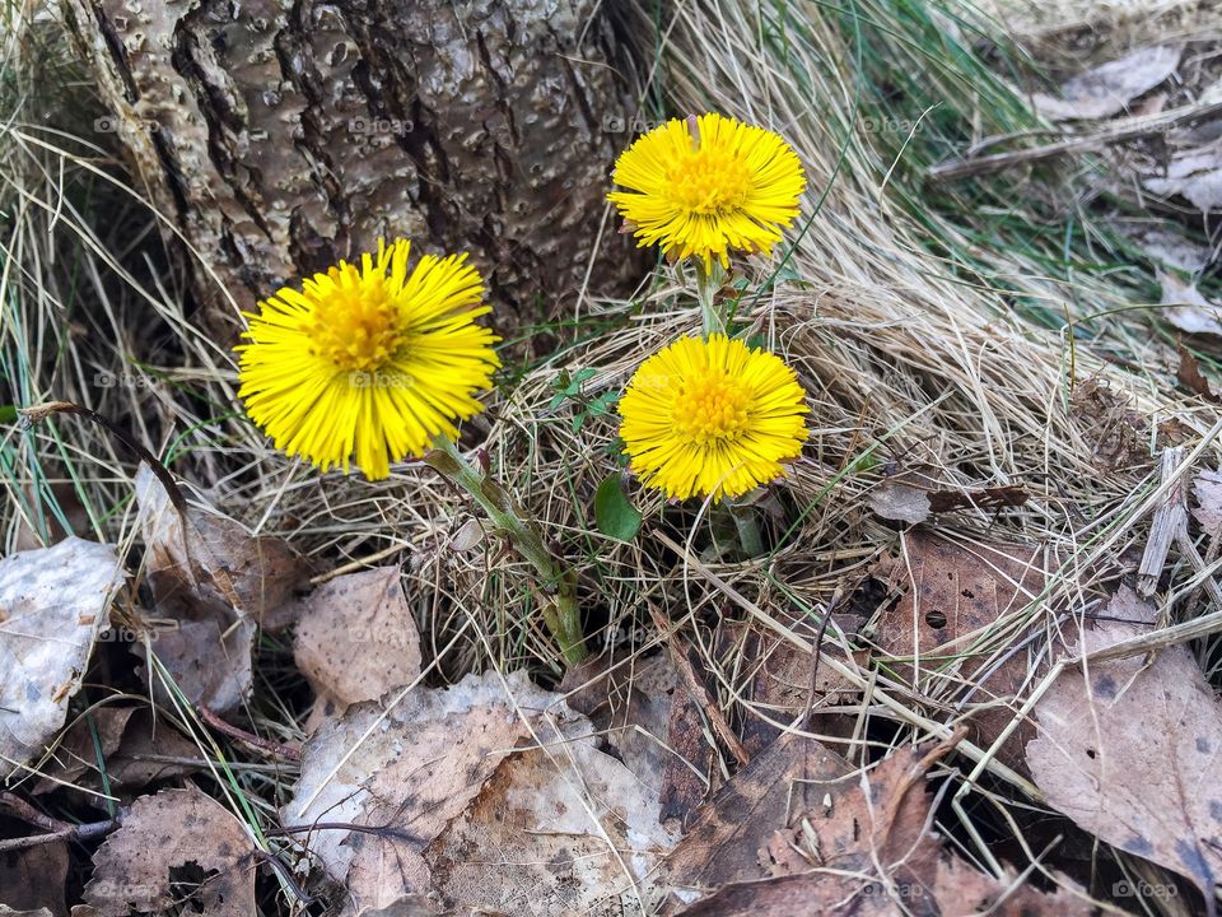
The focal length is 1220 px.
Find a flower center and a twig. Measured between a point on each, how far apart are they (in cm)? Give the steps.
Flower center: at (355, 326), depth ≈ 13.2 cm
Twig: at (117, 434), depth ≈ 16.5 cm
Gap across the image ≈ 4.1 cm
Depth gap = 16.5 - 13.2 = 3.3 cm
Distance = sqrt(gap across the image^2 + depth gap^2) = sqrt(4.1^2 + 3.3^2) = 5.3 cm
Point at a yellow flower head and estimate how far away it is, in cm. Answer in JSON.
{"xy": [369, 359], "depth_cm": 13.3}
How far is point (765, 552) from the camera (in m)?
0.166
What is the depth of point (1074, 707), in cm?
14.3
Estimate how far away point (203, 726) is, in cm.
16.6
